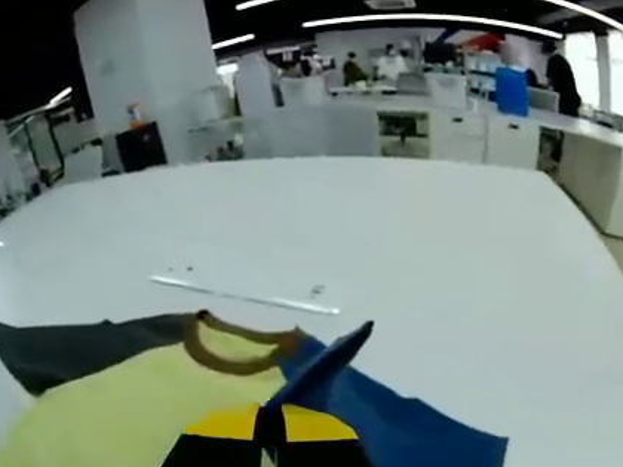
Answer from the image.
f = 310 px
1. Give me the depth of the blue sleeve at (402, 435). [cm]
20.0 centimetres
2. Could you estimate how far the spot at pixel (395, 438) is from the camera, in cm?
19.8 centimetres
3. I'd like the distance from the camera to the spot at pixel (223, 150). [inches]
115.1 inches
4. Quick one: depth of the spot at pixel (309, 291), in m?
0.375 metres
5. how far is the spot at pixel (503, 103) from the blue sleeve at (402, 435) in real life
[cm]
245.4 centimetres
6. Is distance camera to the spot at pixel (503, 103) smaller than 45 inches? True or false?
false
